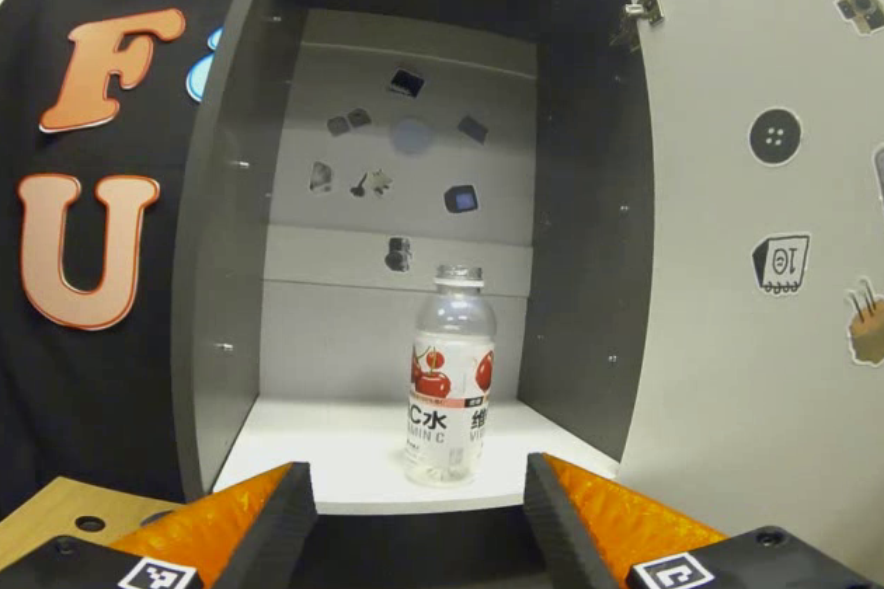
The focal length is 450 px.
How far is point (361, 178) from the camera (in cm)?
60.1
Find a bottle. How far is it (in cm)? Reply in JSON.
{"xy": [448, 377], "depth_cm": 32.6}
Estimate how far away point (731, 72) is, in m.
0.261
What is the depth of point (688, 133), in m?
0.320
